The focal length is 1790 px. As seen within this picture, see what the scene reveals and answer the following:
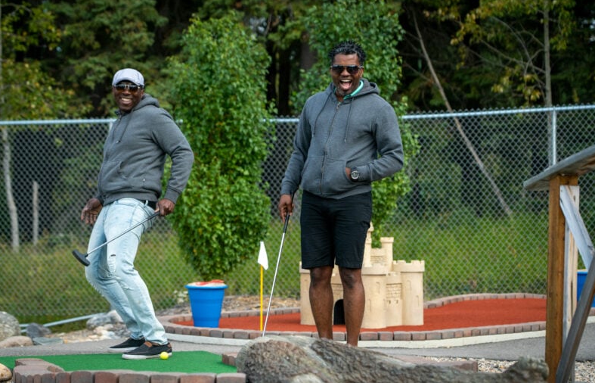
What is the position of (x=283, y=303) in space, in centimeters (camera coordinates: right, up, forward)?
(-15, -121, 1922)

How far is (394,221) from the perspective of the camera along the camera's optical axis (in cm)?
2086

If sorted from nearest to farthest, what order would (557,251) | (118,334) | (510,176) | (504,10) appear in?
1. (557,251)
2. (118,334)
3. (510,176)
4. (504,10)

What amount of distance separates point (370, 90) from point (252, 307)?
8.22 m

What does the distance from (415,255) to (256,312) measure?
184 inches

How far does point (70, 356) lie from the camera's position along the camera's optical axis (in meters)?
11.1

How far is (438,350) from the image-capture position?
1327 cm

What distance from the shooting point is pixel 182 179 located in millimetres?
10969

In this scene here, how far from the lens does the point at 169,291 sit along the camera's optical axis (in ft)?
69.6

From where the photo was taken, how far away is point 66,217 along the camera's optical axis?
2266 cm

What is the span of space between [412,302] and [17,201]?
32.1 ft

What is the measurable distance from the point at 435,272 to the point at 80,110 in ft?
46.2

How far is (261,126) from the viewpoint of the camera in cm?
1866

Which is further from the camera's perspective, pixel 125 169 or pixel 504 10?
pixel 504 10

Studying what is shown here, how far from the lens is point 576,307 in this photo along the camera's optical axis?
27.0 feet

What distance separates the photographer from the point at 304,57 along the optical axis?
113 feet

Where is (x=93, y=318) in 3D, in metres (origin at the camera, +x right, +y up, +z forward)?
(-2.12, -1.32, 18.61)

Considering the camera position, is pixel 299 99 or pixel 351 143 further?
pixel 299 99

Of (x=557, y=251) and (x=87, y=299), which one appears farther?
(x=87, y=299)

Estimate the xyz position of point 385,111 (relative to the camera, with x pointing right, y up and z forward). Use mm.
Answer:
(508, 462, 10367)

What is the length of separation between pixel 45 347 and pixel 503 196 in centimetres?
836

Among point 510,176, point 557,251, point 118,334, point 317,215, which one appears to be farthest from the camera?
point 510,176

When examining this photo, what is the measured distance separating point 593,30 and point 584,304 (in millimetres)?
22860
